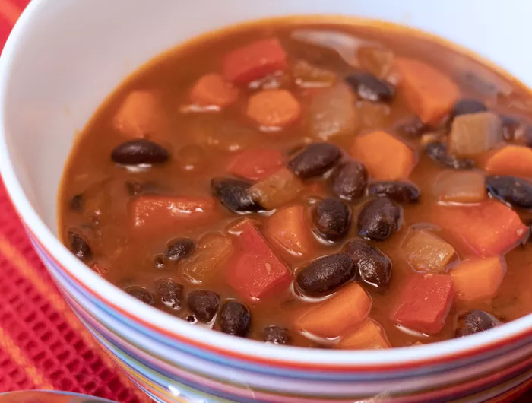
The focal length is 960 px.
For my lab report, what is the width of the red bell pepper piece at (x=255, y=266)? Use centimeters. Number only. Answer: 1.1
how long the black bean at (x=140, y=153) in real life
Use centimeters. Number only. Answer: 1.3
